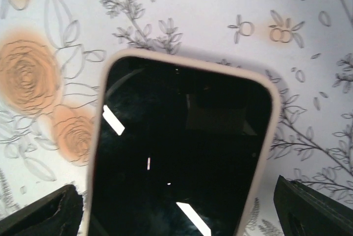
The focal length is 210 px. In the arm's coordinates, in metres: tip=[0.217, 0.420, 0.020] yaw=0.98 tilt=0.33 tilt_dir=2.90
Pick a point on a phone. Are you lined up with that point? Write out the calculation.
Phone: pixel (180, 148)
Where the gripper would land: (184, 188)
Offset right in the picture ≈ -0.001 m
Offset up in the picture ≈ 0.021 m
Picture right, in the arm's axes = (cos(yaw), sin(yaw)) = (cos(0.98), sin(0.98)) = (0.557, 0.830)
Picture up, in the arm's axes = (-sin(yaw), cos(yaw)) = (-0.830, 0.557)
Move = offset right × picture right + offset up × picture up = -0.001 × (0.557, 0.830) + 0.021 × (-0.830, 0.557) = (-0.018, 0.011) m
Goal = tip + move = (0.217, 0.420) + (-0.018, 0.011) = (0.199, 0.431) m
Distance to move = √((-0.018)² + 0.011²) = 0.021 m
Lined up (within 0.02 m)? 0.021 ≥ 0.02, so no
